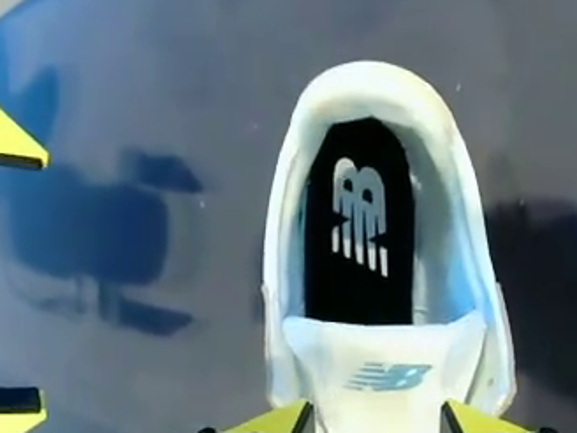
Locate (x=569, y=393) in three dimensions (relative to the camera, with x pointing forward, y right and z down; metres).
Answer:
(0.174, 0.182, 0.117)

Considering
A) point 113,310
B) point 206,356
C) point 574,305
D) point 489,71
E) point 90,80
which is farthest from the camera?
point 90,80

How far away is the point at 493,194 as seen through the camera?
0.654ft

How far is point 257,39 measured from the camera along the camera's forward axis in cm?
25.0

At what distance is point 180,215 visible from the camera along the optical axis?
0.26m

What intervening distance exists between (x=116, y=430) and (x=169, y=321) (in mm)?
136

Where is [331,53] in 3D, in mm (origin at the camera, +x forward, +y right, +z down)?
(233, 24, -110)

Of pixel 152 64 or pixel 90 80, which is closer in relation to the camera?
pixel 152 64

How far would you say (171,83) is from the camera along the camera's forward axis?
0.27m

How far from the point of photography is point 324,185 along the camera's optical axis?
0.17m

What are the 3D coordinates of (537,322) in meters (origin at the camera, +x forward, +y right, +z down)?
(0.186, 0.152, 0.064)

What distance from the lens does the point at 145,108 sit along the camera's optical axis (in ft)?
0.90

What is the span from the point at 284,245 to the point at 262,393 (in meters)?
0.14

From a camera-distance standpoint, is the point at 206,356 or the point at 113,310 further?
the point at 113,310

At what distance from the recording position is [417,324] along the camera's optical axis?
0.18 meters

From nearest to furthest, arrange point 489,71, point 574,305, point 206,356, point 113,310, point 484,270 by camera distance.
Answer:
point 484,270 → point 574,305 → point 489,71 → point 206,356 → point 113,310

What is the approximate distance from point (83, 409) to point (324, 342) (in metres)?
0.31

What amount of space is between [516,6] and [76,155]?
1.212 ft

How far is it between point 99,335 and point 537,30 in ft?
1.35

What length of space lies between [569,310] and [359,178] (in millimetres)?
159

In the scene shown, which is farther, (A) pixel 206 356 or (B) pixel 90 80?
(B) pixel 90 80

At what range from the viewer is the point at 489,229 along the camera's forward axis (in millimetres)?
199

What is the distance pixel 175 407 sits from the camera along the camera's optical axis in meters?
0.26
